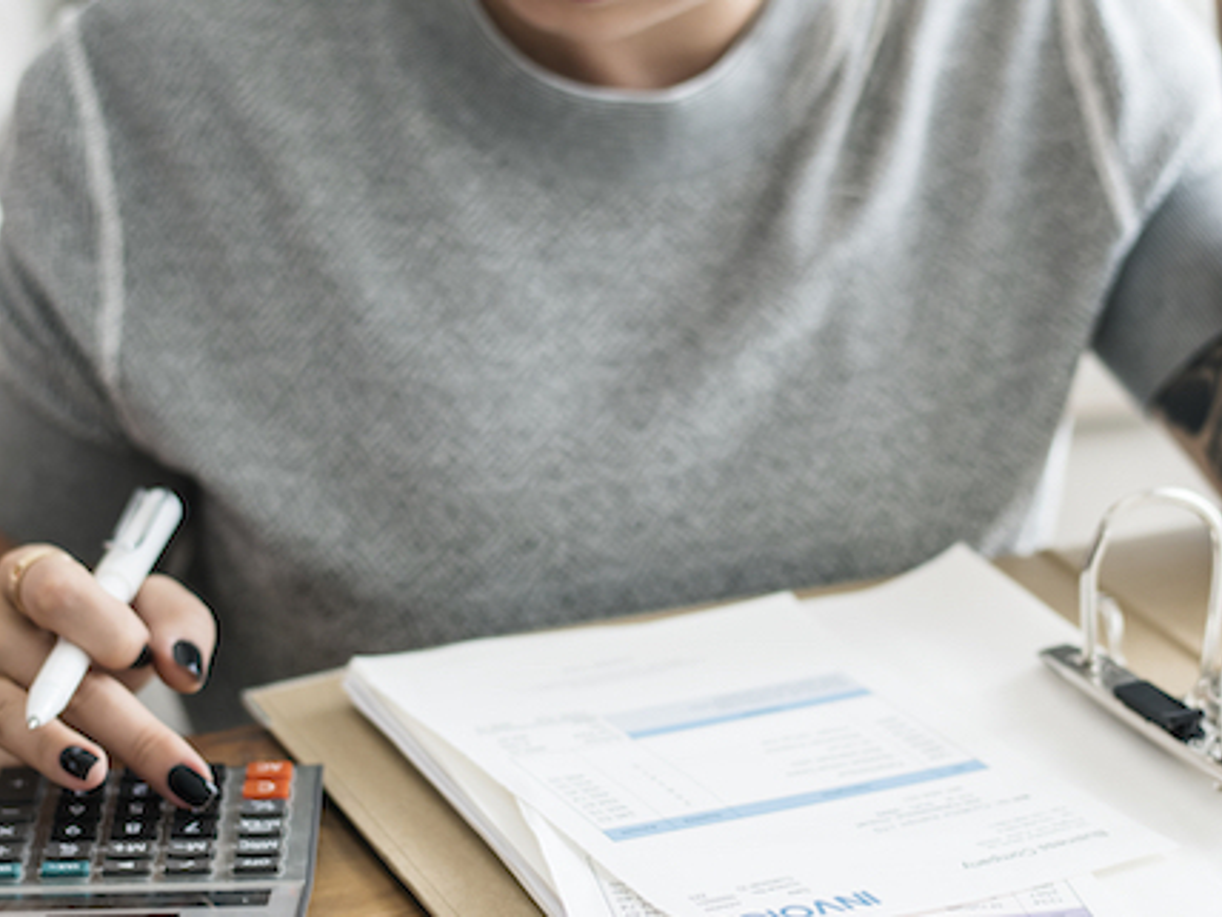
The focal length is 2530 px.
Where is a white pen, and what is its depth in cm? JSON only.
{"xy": [118, 584], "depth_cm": 95.3}
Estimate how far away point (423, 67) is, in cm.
117.5
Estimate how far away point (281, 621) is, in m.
1.197
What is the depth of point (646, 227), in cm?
119.5
